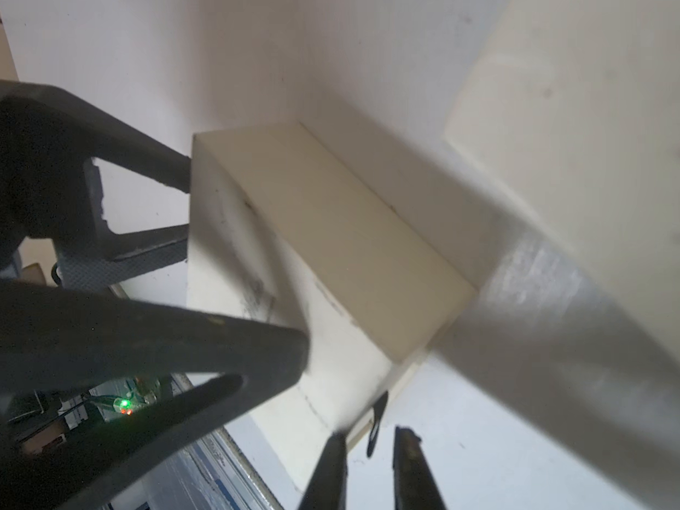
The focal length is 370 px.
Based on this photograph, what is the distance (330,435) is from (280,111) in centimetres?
8.7

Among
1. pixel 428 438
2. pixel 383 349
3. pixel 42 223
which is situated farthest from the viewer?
pixel 42 223

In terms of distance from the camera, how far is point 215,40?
0.404 ft

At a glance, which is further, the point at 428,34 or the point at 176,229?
the point at 176,229

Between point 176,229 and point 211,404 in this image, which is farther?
point 176,229

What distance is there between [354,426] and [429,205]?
0.05 metres

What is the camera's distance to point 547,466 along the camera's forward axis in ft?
0.29

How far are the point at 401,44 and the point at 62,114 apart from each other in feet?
0.35

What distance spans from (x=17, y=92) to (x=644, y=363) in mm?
177

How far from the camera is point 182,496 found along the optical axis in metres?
0.42

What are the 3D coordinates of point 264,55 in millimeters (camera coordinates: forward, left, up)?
(109, 22, 55)

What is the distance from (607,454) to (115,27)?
9.42 inches

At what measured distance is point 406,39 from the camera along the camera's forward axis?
7.8cm

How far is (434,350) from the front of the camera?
4.06 inches

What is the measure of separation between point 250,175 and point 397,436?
0.236ft

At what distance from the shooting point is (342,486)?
7.7cm

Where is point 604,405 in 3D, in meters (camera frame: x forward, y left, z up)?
(0.076, -0.057, -0.030)

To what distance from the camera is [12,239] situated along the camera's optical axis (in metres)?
0.14

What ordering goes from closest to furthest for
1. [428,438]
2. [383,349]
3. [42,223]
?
[383,349] → [428,438] → [42,223]

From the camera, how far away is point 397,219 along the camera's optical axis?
0.10m

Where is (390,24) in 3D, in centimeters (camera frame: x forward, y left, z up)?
(7.9, -1.1, 4.7)

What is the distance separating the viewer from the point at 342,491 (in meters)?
0.08

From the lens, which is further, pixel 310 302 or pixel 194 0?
pixel 194 0
